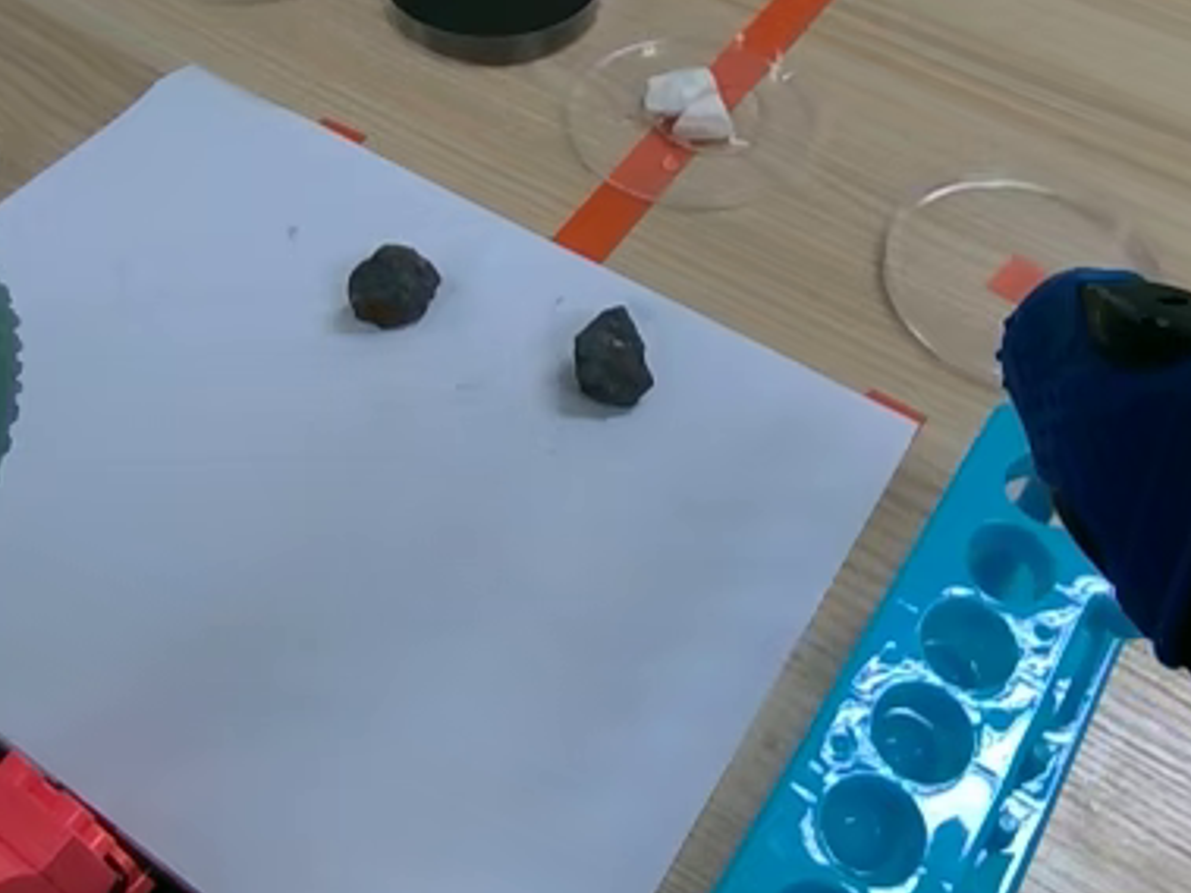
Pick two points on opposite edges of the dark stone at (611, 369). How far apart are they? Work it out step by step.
Real size ≈ 2.8 cm
Opposite edges: (597, 315), (622, 406)
Size in pixels = √((622 − 597)² + (406 − 315)²) = 94 px
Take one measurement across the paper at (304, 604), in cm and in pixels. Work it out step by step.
Real size ≈ 21.6 cm
Opposite edges: (173, 868), (497, 219)
Size in pixels = √((497 − 173)² + (868 − 219)²) = 725 px
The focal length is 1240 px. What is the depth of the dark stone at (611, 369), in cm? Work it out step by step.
Depth = focal length × real size / size in pixels = 1240 × 2.8 / 94 = 36.9 cm
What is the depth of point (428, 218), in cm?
42.0
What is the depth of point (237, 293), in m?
0.396
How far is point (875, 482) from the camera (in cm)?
36.0
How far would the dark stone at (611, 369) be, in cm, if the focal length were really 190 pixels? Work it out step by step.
Depth = focal length × real size / size in pixels = 190 × 2.8 / 94 = 5.7 cm
